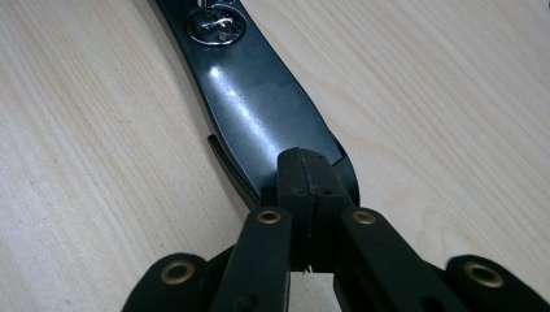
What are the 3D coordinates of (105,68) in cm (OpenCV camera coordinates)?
(-7.8, -4.1, 13.0)

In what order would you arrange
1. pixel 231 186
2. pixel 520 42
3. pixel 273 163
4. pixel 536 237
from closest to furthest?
pixel 273 163 < pixel 231 186 < pixel 536 237 < pixel 520 42

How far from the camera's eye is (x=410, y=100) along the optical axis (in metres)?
0.166

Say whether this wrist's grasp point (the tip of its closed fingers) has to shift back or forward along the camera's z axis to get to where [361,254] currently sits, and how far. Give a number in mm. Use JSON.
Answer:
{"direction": "back", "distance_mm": 53}

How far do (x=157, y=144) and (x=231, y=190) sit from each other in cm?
3.8

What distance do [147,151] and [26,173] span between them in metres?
0.044

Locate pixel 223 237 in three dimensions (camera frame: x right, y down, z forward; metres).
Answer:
(-0.021, 0.033, 0.116)

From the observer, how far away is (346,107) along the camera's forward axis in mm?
154

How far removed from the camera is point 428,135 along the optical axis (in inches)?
6.31

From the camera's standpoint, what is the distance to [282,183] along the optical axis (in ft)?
0.271

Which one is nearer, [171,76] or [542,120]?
[171,76]

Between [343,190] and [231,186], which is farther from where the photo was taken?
[231,186]

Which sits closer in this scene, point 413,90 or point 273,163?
point 273,163

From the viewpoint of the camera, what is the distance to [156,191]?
0.117 metres

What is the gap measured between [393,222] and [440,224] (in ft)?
0.088

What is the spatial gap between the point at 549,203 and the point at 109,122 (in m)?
0.239

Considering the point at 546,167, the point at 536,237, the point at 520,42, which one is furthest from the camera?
the point at 520,42

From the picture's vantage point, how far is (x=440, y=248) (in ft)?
0.449

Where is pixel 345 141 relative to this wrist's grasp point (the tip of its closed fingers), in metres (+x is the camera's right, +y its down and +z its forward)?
(0.028, -0.016, 0.034)

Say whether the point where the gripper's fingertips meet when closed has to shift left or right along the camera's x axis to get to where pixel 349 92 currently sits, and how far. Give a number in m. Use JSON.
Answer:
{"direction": "right", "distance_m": 0.033}

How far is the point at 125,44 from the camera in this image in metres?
0.137

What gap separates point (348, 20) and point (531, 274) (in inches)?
6.80

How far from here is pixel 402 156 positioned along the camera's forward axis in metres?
0.151

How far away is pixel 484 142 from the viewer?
16.8 cm

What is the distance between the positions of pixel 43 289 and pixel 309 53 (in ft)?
0.520

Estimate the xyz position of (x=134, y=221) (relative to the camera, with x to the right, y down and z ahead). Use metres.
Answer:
(-0.055, 0.026, 0.111)

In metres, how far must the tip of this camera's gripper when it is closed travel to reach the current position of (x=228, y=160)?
0.028
